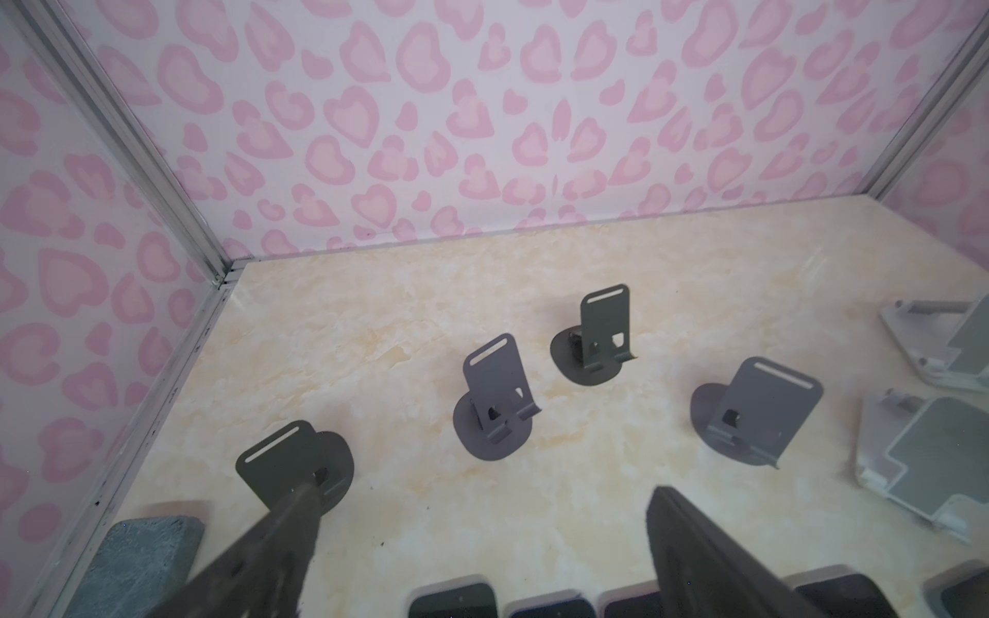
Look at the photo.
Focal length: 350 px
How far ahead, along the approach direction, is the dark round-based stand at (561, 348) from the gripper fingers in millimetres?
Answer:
308 mm
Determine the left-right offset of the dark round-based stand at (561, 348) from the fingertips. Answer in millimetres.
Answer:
106 mm to the right
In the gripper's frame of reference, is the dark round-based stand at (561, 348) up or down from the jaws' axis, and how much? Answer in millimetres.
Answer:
151 mm down
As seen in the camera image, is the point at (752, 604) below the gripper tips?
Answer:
yes
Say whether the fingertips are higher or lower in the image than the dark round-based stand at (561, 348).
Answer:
lower
